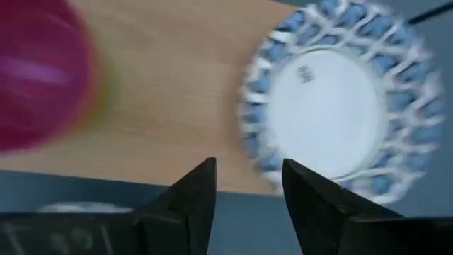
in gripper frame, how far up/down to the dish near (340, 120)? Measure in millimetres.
23 mm down
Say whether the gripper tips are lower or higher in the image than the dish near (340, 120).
lower
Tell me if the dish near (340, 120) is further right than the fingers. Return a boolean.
true
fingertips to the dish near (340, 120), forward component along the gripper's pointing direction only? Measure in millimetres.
139 mm
